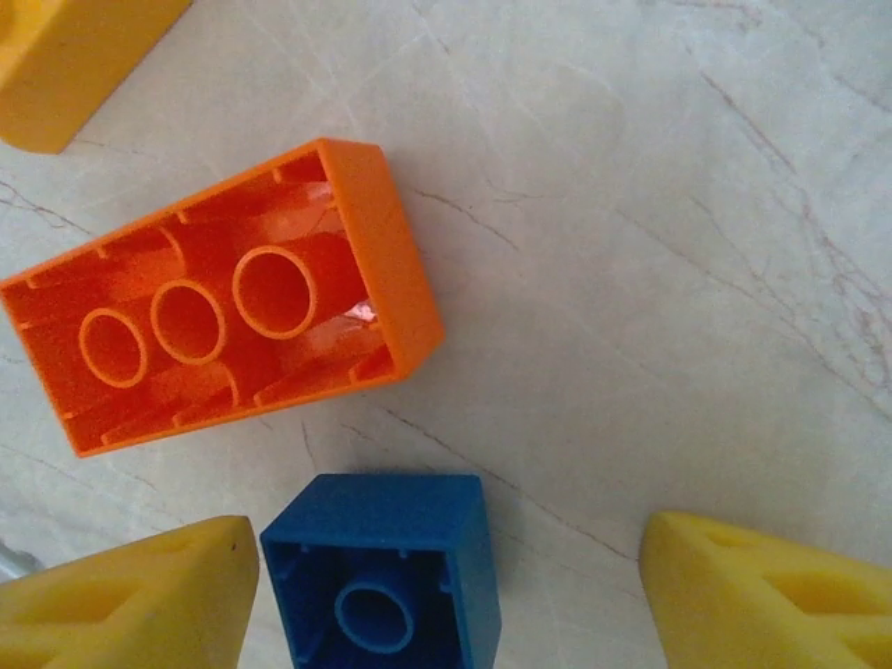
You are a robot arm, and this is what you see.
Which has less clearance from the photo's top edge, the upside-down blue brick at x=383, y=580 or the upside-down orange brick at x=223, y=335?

The upside-down orange brick

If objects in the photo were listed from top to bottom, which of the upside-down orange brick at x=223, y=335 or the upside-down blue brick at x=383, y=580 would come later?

The upside-down blue brick

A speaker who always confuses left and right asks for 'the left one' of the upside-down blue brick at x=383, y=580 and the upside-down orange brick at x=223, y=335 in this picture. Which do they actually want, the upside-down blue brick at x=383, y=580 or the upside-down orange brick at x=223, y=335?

The upside-down blue brick

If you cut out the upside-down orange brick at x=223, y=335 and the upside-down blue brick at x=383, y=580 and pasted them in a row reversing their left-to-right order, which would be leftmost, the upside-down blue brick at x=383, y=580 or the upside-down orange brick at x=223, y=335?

The upside-down blue brick

